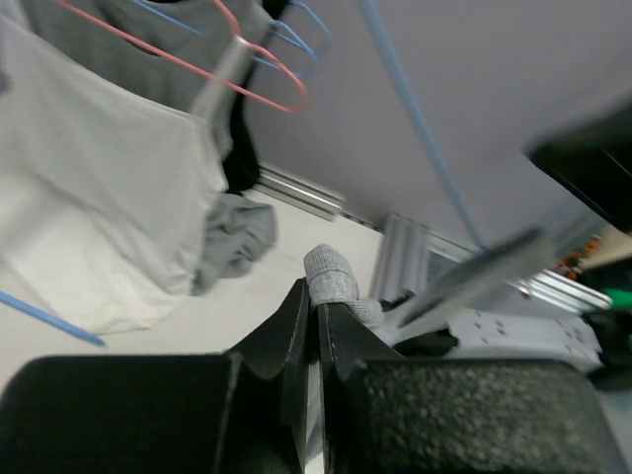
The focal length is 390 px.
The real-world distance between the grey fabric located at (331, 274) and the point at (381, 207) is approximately 647 millimeters.
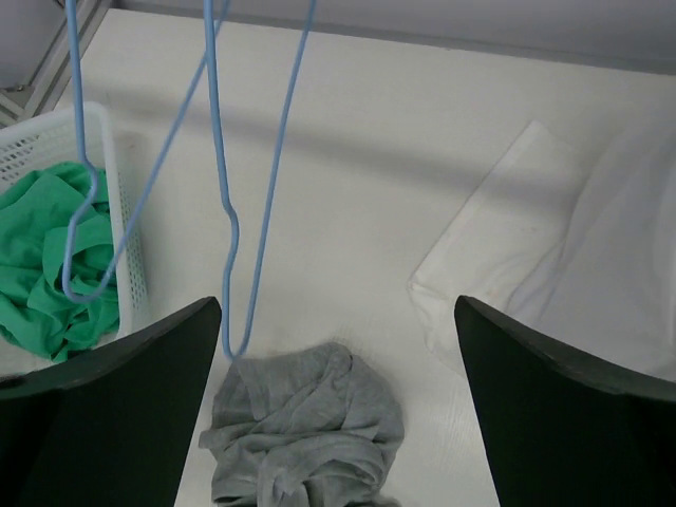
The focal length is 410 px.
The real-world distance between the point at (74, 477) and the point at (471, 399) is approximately 456 millimeters.
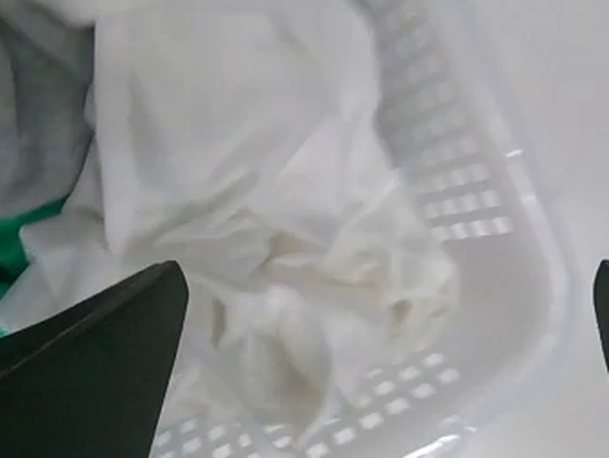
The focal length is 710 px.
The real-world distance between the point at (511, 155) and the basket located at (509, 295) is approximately 51 millimeters.
